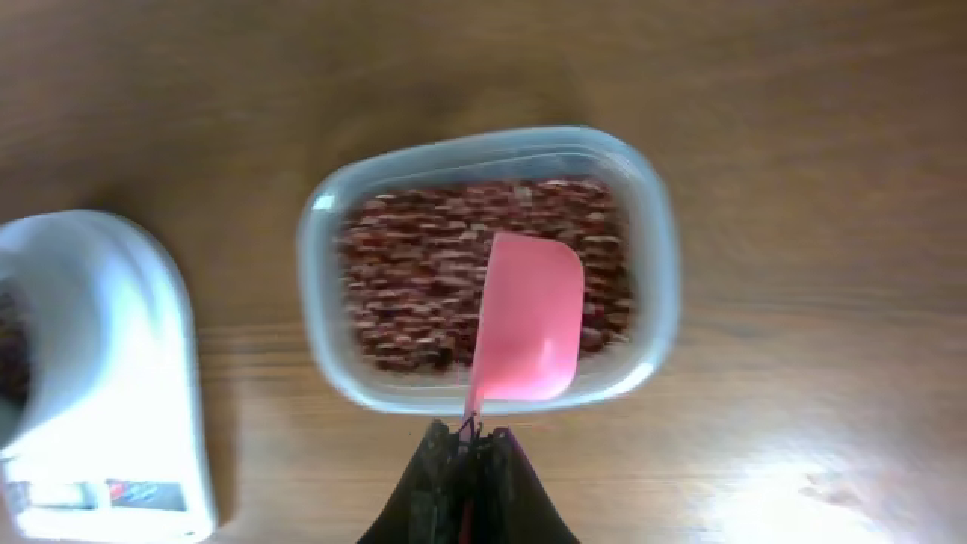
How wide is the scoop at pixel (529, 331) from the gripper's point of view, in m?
About 0.023 m.
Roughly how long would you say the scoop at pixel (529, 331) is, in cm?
About 3.8 cm.
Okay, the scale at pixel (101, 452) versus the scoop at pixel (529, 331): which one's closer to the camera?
The scoop.
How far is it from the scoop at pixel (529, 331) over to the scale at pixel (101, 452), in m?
About 0.352 m.
